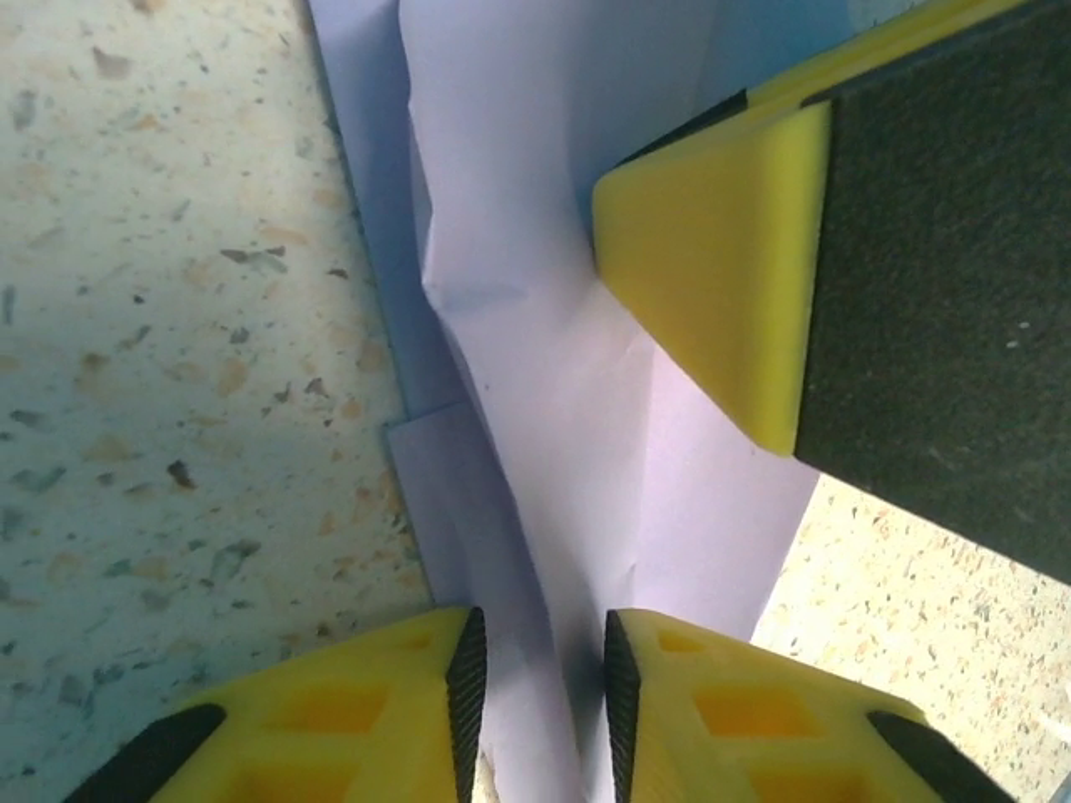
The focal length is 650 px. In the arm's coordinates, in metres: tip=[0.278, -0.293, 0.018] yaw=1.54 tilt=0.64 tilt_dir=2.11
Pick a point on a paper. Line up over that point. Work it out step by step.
Paper: at (648, 506)
Spot straight below the gripper: (517, 618)
Error right in the image: about 0.026 m
Error up in the image: about 0.014 m
Image right, in the arm's axes = (cos(yaw), sin(yaw)) = (cos(1.54), sin(1.54)) = (0.031, 1.000)
Image up, in the arm's axes = (-sin(yaw), cos(yaw)) = (-1.000, 0.031)
Move = error right * image right + error up * image up = 0.026 * (0.031, 1.000) + 0.014 * (-1.000, 0.031) = (-0.013, 0.026) m
Goal = tip + move = (0.278, -0.293) + (-0.013, 0.026) = (0.265, -0.267) m
Distance to move = sqrt((-0.013)^2 + 0.026^2) = 0.029 m
Lined up before moving (within 0.02 m)? 0.029 >= 0.02, so no
